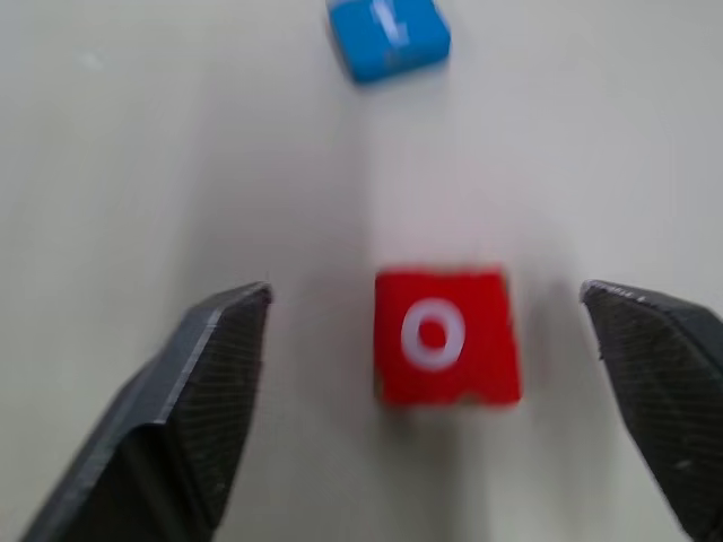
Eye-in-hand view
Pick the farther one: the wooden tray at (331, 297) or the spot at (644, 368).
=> I can't see the wooden tray here.
Find the blue block. Give the pixel, then the depth in millimetres.
=> (389, 35), 136mm
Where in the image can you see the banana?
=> This photo doesn't show any banana.
